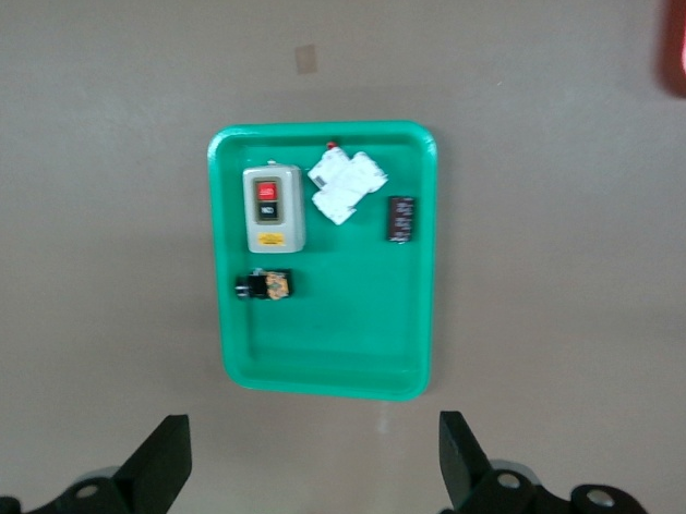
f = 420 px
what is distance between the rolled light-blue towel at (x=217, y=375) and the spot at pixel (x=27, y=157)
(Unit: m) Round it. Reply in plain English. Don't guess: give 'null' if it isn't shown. null
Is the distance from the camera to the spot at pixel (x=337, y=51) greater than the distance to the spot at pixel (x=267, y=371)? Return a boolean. False
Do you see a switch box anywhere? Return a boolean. True
